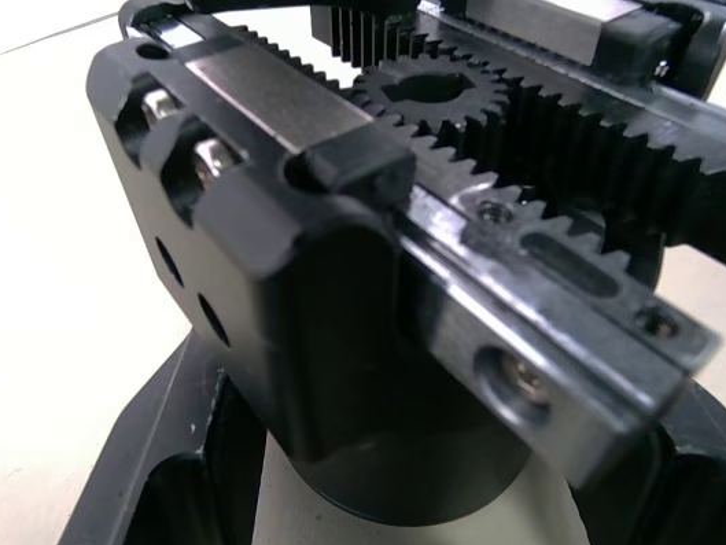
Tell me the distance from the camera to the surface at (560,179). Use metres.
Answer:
0.062 m
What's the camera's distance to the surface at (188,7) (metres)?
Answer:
0.066 m
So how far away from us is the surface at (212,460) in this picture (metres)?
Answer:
0.061 m
